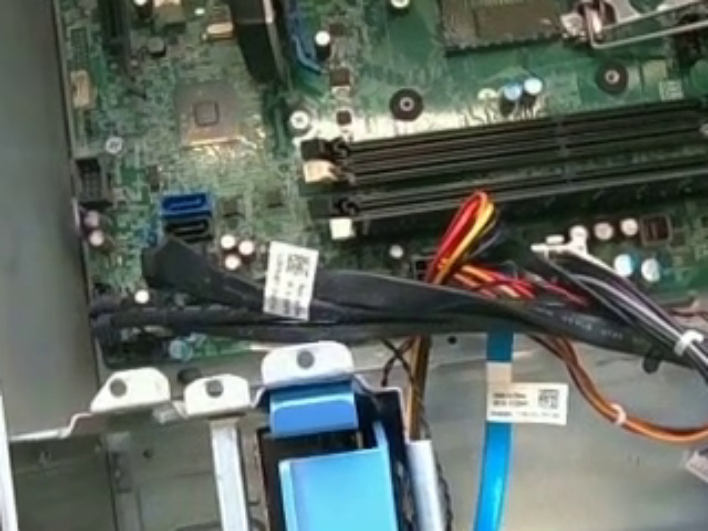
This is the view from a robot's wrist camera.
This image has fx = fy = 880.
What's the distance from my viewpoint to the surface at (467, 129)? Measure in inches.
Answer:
12.3
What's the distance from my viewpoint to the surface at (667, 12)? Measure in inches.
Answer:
12.3
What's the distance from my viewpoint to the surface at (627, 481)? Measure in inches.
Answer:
12.5
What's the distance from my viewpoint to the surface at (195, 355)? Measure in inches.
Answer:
12.1
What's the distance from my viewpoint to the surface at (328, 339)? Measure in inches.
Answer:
9.7
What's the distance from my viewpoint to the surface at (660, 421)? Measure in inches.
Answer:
12.4
